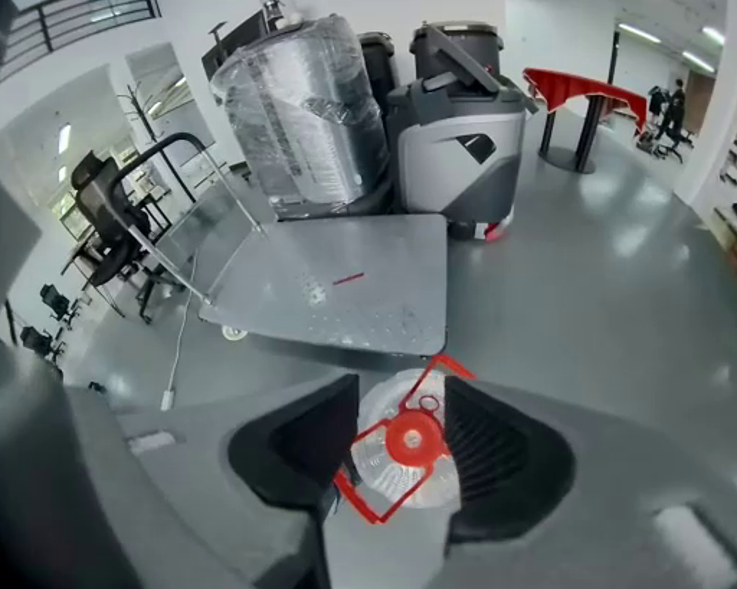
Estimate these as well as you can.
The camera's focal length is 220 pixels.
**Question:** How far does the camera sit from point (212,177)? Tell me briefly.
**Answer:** 3025mm, roughly.

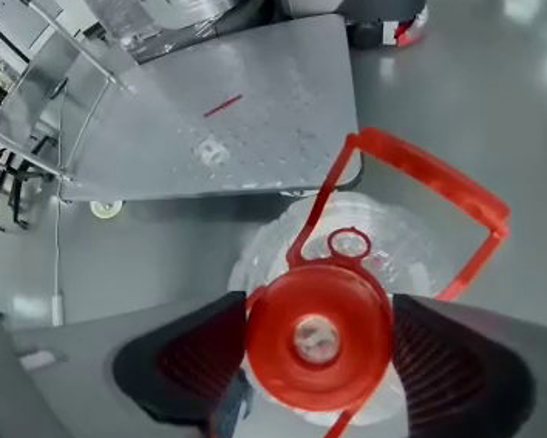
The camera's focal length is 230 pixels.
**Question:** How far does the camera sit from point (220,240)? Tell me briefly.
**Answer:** 716mm, roughly.

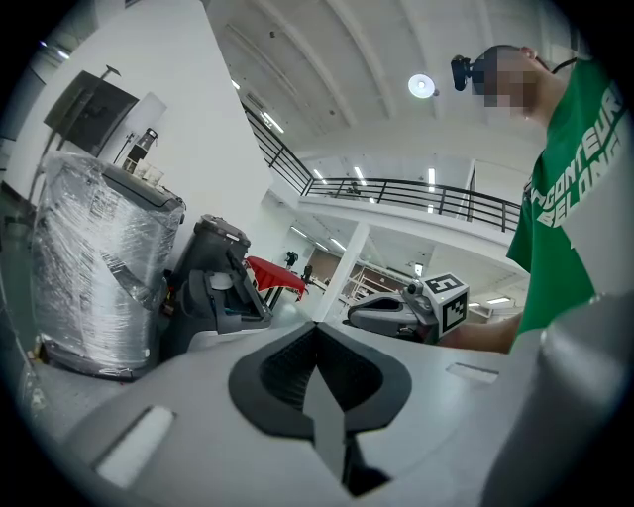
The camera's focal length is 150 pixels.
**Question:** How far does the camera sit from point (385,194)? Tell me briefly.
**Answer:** 3477mm, roughly.

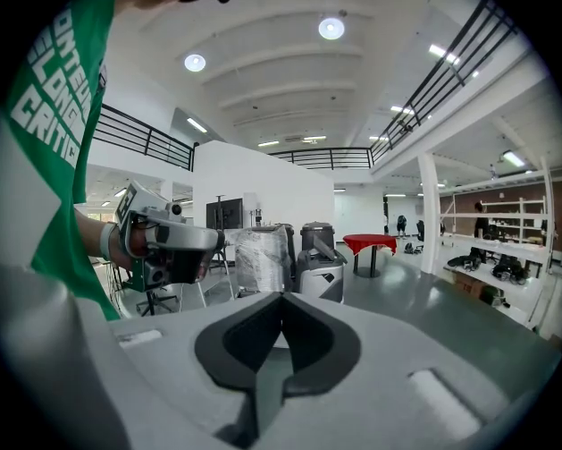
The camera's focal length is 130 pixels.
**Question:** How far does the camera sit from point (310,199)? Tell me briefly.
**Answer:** 3010mm, roughly.

